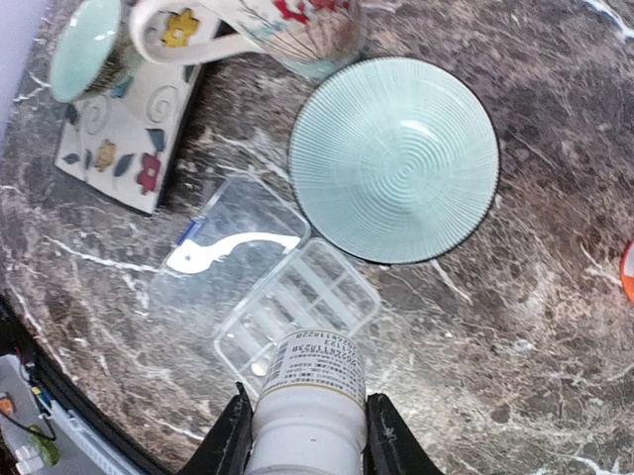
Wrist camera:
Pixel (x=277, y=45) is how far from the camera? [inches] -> 7.0
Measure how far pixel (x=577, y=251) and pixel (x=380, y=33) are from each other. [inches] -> 8.3
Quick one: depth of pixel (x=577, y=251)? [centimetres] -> 17.9
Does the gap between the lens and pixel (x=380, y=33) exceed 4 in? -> Yes.
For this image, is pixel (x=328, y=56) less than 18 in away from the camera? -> Yes.
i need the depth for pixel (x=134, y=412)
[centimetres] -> 32.2
